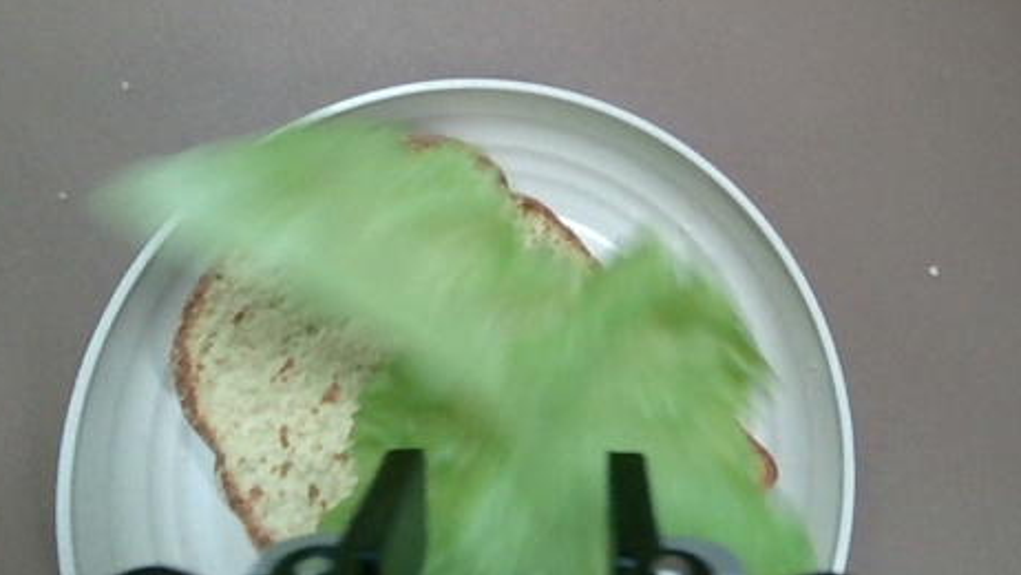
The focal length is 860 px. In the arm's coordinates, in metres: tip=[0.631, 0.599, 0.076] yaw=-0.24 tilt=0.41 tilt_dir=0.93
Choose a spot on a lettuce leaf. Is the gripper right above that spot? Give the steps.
Lettuce leaf: pixel (542, 363)
Spot straight below the gripper: (509, 494)
Gap right in the picture ~ 0.008 m
Gap up in the picture ~ 0.028 m
Picture right, in the arm's axes = (cos(yaw), sin(yaw)) = (cos(-0.24), sin(-0.24)) = (0.971, -0.238)
Picture up, in the arm's axes = (-sin(yaw), cos(yaw)) = (0.238, 0.971)
Move = gap right * picture right + gap up * picture up = 0.008 * (0.971, -0.238) + 0.028 * (0.238, 0.971) = (0.014, 0.025) m
New position = tip + move = (0.631, 0.599) + (0.014, 0.025) = (0.645, 0.624) m
Length of the move = sqrt(0.014**2 + 0.025**2) = 0.029 m
Lined up (within 0.02 m)? 0.029 >= 0.02, so no
